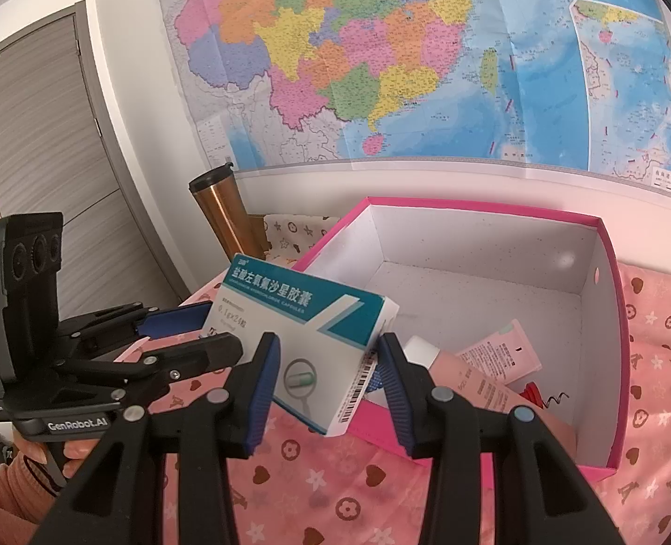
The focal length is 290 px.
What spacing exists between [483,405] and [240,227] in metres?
0.457

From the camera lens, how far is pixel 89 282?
0.988 metres

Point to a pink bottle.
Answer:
(474,386)

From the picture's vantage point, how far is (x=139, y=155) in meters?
1.016

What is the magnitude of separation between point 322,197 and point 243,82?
0.869 feet

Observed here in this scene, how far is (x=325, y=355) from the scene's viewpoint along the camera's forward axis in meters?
0.118

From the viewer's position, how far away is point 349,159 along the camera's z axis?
0.395 m

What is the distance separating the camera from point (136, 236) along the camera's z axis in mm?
1150

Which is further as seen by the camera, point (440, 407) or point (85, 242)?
point (85, 242)

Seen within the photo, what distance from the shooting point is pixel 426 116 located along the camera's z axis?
0.288 metres

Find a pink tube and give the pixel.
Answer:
(502,354)

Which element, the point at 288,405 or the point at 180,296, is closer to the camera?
the point at 288,405

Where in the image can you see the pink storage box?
[614, 330]

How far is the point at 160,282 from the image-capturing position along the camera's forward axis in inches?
50.90

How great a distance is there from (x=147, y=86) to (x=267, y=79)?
648mm

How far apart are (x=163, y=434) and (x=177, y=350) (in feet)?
0.214

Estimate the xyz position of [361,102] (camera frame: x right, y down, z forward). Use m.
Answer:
(0.035, -0.219, 0.326)

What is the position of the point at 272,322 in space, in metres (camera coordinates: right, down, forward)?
(-0.031, 0.025, 0.141)

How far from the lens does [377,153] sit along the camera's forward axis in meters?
0.362

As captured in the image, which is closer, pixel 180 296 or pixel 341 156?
pixel 341 156
